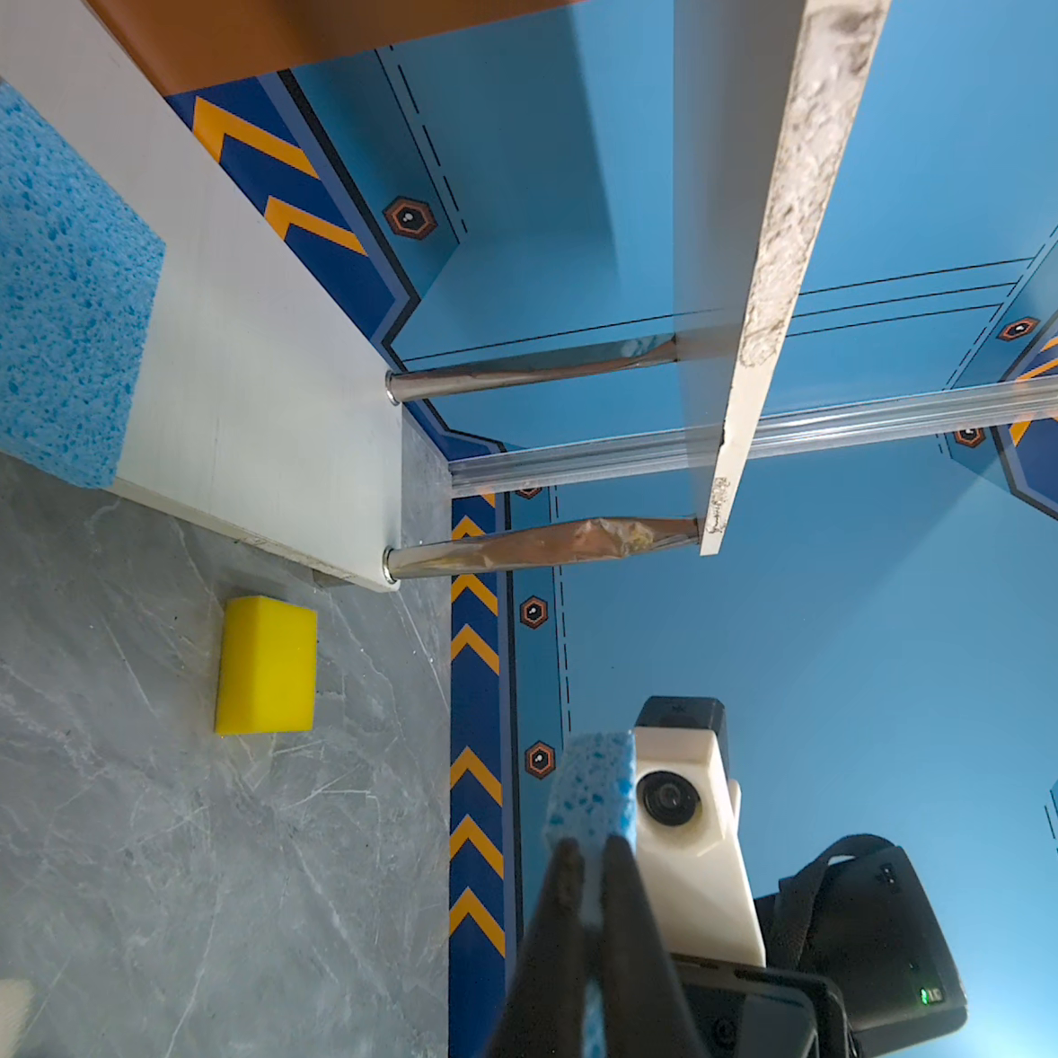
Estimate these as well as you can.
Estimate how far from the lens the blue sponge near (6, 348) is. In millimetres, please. About 213 mm from the camera.
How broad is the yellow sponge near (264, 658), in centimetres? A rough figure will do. 7 cm wide.
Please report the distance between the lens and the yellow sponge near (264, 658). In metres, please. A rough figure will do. The yellow sponge near (264, 658) sits about 0.41 m away.
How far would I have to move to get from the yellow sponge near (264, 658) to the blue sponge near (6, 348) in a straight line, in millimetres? About 242 mm, straight-line.
